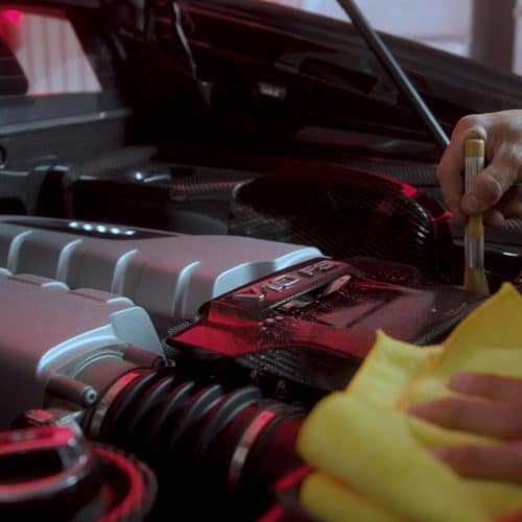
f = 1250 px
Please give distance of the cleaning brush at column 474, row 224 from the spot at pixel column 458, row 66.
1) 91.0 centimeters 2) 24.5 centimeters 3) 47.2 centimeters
3) 47.2 centimeters
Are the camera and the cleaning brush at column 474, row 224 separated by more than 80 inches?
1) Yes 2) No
2) No
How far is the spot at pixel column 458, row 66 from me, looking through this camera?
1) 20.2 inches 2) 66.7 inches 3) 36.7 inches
2) 66.7 inches
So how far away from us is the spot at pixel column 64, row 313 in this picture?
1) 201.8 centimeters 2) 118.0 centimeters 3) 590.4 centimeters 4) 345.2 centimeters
2) 118.0 centimeters
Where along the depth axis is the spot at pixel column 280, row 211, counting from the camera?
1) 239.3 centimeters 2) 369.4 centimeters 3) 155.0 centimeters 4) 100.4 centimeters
3) 155.0 centimeters
